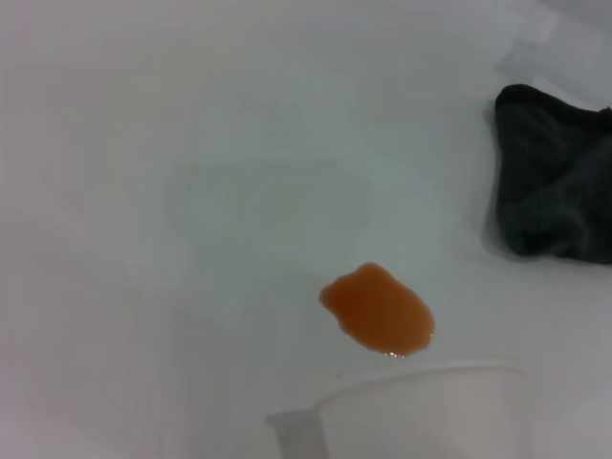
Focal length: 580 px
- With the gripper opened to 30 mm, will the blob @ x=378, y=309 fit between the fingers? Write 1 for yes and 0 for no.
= 0
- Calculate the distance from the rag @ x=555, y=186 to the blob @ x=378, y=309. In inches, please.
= 4.3
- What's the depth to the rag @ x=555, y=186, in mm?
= 288
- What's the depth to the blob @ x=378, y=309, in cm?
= 26.0
